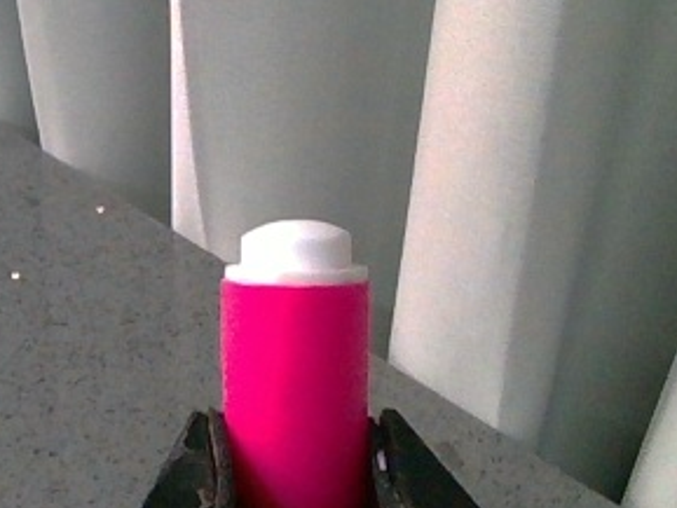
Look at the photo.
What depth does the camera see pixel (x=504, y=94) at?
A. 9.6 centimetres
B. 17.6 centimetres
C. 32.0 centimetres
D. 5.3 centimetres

C

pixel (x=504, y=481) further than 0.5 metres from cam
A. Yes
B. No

B

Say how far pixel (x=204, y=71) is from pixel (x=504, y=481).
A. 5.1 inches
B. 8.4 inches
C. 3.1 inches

B

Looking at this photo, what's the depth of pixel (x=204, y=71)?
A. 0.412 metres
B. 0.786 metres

A

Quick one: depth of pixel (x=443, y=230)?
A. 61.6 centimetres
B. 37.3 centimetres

B

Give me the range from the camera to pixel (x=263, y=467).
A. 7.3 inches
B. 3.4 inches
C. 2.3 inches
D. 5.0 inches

B

